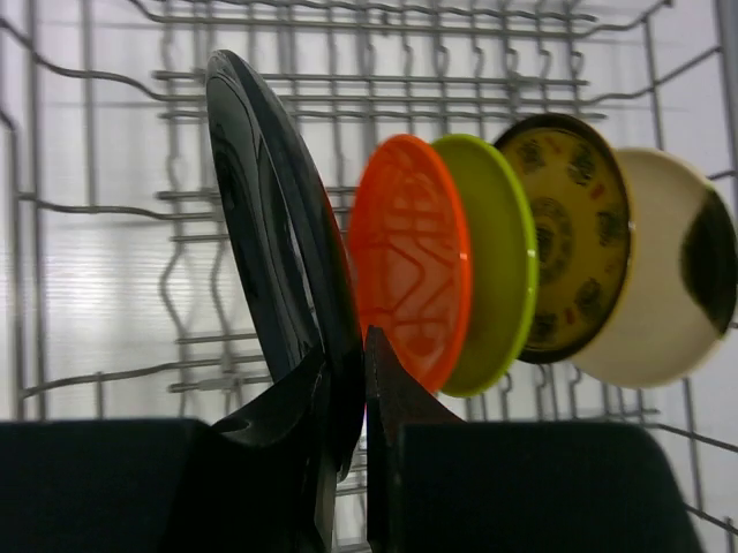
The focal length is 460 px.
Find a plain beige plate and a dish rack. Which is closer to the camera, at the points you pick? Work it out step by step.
Plain beige plate: at (672, 313), depth ≈ 26.1 cm
Dish rack: at (127, 323), depth ≈ 30.4 cm
Compare the depths: 26.1 < 30.4
Closer: plain beige plate
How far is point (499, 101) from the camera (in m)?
0.36
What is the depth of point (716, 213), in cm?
22.9
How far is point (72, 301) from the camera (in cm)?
29.9
